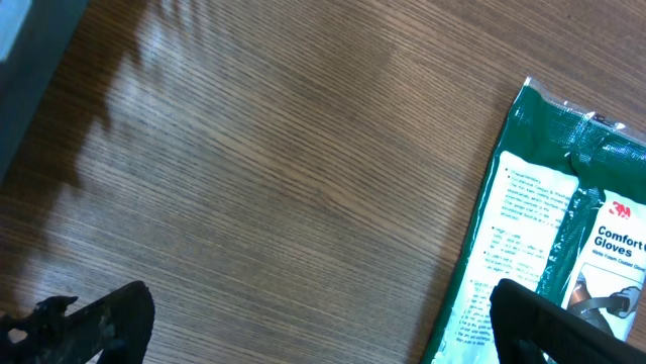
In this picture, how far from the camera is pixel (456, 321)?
196 millimeters
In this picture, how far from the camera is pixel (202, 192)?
181 millimeters
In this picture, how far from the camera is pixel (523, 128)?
201 millimeters
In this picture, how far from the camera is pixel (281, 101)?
183 millimeters
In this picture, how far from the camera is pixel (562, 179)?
203 millimeters
